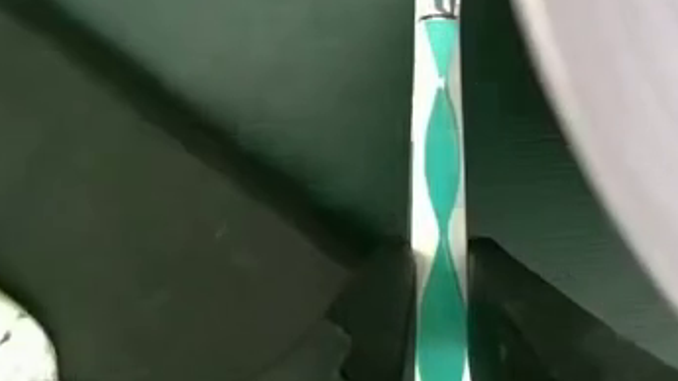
### Order the teal-and-white patterned handle seen at (439,224) and the spot at (97,75) by distance to the camera: which is closest?
1. the teal-and-white patterned handle seen at (439,224)
2. the spot at (97,75)
1

### Is the spot at (54,368) at a shallower depth than the spot at (335,52)?
1. Yes
2. No
2

### Please tell me the depth of the spot at (195,328) as seen from the camera.
1. 15.2 centimetres
2. 7.6 centimetres
1

### Find the depth of the spot at (213,246).
1. 22.9 centimetres
2. 6.0 centimetres
3. 9.4 centimetres
4. 14.6 centimetres
4

